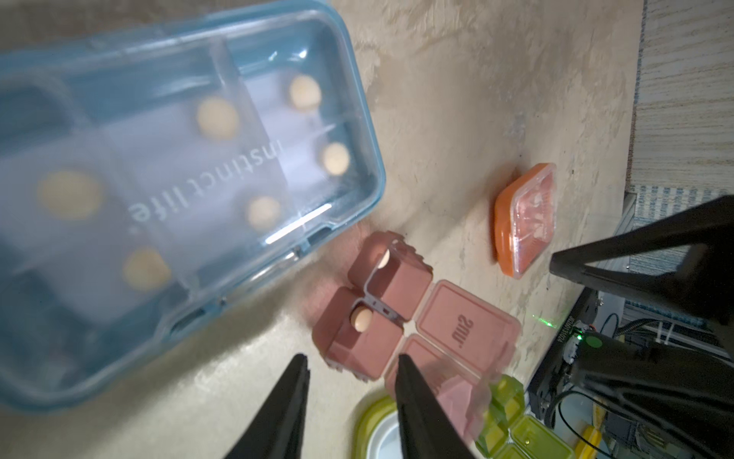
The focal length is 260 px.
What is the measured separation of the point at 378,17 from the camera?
0.109m

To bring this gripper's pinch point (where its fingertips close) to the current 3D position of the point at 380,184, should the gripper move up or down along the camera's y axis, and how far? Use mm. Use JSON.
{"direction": "up", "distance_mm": 65}

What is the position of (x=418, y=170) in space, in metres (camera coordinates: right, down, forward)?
(0.034, -0.027, 0.139)

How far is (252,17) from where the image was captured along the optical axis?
0.239 feet

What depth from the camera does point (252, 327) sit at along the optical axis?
3.89 inches

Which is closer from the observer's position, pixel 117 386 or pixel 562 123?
pixel 117 386

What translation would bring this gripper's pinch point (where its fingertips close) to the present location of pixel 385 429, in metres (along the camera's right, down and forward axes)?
(0.017, 0.055, 0.045)

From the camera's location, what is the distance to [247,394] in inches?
4.03

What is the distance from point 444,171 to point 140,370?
0.513 ft

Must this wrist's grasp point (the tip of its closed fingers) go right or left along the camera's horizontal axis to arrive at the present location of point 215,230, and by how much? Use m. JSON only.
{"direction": "left", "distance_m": 0.044}

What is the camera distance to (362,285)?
4.45 inches

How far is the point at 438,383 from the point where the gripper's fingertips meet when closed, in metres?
0.043

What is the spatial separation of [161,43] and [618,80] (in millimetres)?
459

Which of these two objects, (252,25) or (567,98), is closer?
(252,25)

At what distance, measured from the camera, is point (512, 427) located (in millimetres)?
229

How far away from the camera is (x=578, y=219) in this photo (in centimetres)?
31.4

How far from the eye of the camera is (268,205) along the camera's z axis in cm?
8.7

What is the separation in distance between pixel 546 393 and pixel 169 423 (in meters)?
0.414

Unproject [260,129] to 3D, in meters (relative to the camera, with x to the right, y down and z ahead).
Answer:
(-0.030, -0.028, 0.081)

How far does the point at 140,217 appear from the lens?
7.1 cm

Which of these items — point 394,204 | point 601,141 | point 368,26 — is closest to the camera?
point 368,26

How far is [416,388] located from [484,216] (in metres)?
0.141

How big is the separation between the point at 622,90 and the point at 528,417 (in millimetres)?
384

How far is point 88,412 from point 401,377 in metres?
0.095

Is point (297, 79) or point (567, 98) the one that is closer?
point (297, 79)

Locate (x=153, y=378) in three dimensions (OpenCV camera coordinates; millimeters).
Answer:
(-64, 47, 82)

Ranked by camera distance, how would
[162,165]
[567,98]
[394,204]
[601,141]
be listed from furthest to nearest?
[601,141] → [567,98] → [394,204] → [162,165]
